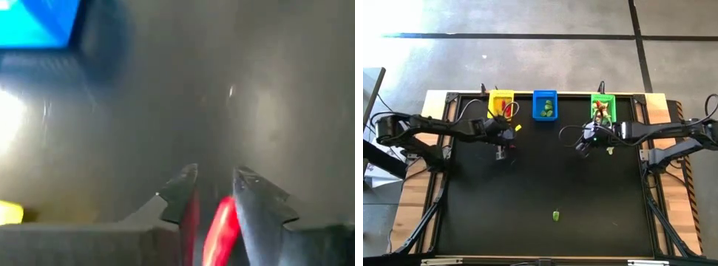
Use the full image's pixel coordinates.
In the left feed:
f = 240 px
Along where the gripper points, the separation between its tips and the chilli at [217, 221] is 9 mm.
